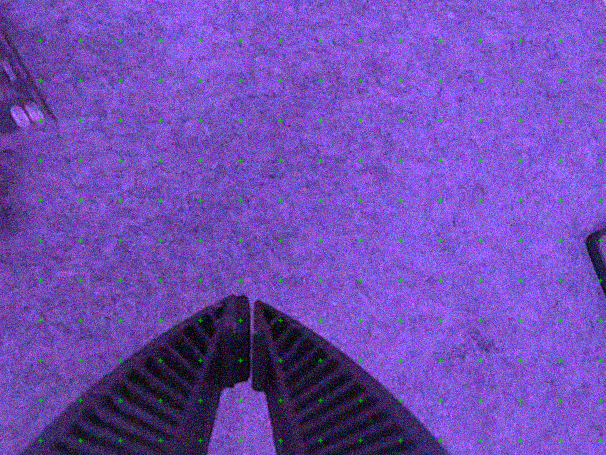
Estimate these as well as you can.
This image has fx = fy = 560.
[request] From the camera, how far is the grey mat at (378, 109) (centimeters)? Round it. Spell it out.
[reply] Thirty-seven centimetres
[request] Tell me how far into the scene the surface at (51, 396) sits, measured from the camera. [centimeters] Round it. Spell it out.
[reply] Twenty-eight centimetres
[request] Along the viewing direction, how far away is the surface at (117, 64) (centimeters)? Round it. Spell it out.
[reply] Thirty-one centimetres
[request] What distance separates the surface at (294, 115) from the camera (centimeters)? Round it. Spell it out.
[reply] Thirty-five centimetres
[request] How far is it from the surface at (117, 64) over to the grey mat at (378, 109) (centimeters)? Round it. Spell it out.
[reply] Sixteen centimetres
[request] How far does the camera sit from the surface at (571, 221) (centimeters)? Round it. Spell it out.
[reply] Forty-one centimetres
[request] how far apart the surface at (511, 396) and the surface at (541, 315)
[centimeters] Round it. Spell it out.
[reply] Six centimetres
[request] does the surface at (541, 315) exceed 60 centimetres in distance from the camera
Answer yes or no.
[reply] No
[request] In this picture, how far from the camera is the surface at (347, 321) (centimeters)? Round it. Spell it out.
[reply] Thirty-four centimetres
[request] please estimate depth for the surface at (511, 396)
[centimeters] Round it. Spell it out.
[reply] Thirty-seven centimetres
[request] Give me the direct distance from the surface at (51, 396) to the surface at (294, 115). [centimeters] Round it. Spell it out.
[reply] Twenty centimetres
